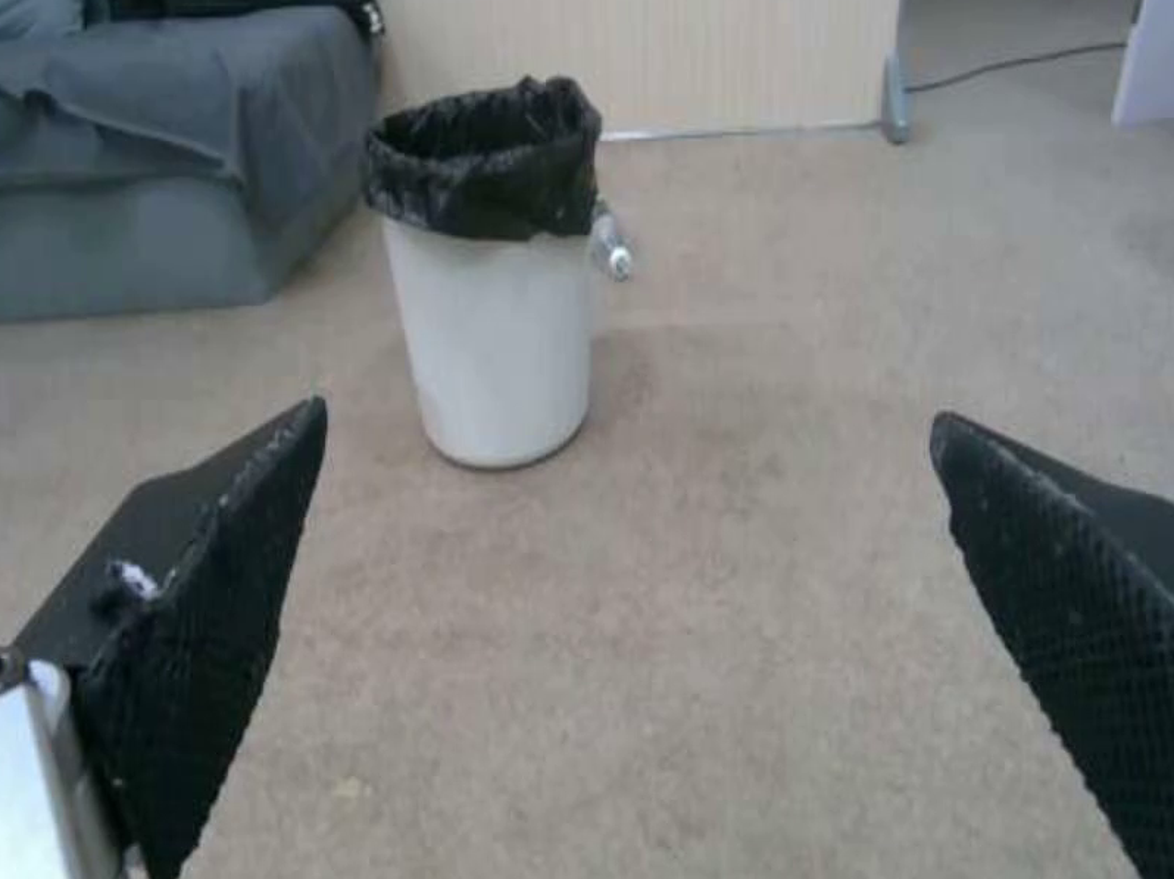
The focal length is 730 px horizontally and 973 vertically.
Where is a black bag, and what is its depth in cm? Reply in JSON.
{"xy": [495, 165], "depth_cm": 63.1}
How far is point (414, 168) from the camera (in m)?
0.640
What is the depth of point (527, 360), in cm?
72.8
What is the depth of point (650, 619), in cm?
59.9
